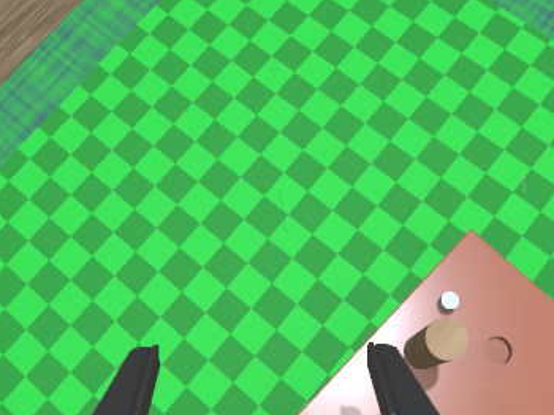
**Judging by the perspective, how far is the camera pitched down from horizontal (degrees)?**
75 deg

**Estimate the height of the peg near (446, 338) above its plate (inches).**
2 inches

